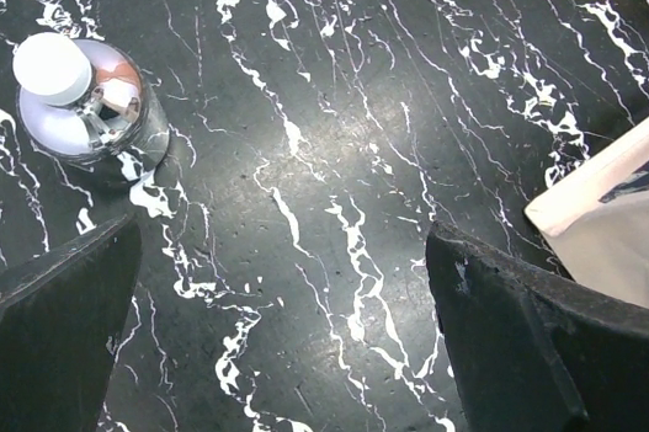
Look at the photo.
### How far am I from the white cap, measured at the fingertips? In centimeters, please. No need to be exact. Digits only.
14

